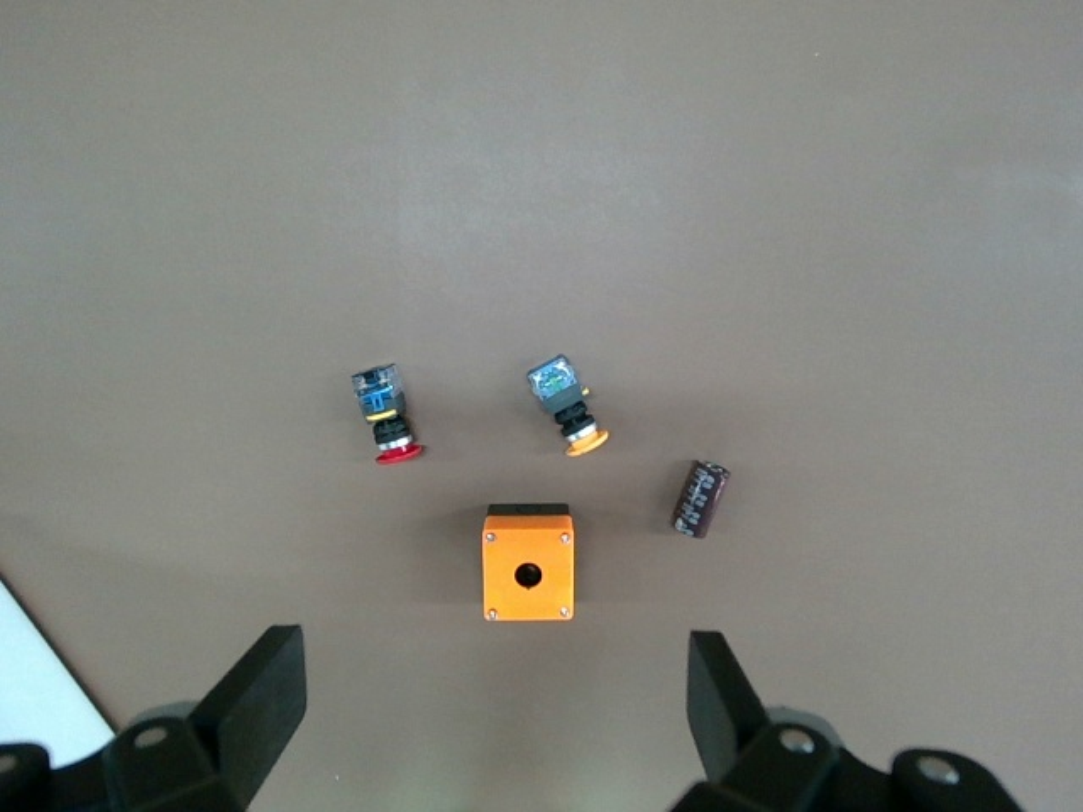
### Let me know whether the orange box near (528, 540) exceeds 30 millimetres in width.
yep

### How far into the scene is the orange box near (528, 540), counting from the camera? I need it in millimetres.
~518 millimetres

